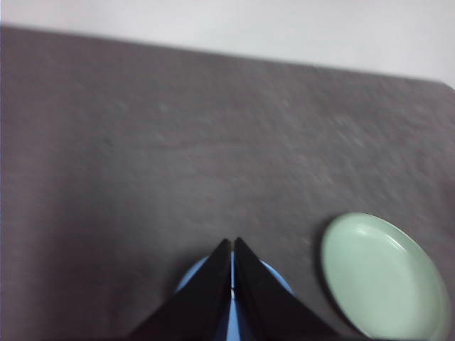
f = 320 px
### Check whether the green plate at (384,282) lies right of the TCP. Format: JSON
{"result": true}

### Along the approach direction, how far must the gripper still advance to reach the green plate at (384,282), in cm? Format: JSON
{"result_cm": 28.5}

